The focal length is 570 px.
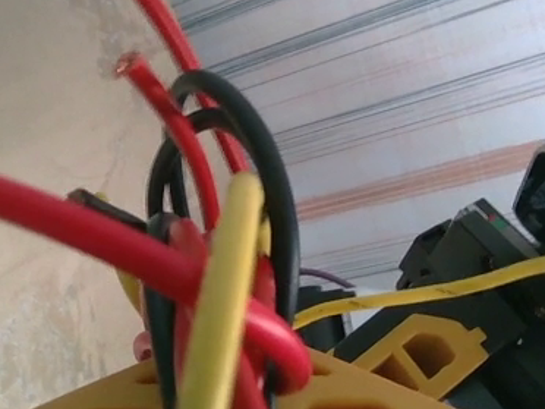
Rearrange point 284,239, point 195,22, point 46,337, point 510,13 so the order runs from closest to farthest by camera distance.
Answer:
point 284,239, point 46,337, point 510,13, point 195,22

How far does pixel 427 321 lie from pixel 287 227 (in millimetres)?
98

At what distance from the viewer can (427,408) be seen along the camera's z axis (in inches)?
2.86

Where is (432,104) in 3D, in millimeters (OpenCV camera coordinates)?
(203, -128, 739)

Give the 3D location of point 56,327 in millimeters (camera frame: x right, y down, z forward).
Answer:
(-145, 82, 377)

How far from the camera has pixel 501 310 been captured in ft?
0.536

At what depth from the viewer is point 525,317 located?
0.165m

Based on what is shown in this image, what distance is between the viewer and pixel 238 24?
2.427 feet

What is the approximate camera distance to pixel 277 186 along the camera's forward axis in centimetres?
7.4

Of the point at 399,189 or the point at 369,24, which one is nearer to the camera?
the point at 369,24

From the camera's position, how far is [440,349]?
159mm

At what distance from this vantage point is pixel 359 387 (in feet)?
0.253

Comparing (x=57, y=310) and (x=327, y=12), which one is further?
(x=327, y=12)

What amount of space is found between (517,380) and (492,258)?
33 mm

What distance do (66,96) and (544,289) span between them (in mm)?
380

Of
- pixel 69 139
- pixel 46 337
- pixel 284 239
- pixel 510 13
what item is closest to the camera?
pixel 284 239

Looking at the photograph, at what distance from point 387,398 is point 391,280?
2.616 ft

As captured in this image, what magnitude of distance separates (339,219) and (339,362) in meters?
0.748

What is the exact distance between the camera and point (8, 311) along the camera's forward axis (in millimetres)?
341

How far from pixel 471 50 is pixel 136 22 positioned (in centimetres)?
40.3

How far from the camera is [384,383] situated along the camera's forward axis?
0.079 meters

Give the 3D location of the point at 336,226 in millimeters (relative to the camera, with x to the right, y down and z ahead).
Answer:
(89, 30, 832)

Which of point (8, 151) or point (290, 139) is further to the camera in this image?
point (290, 139)
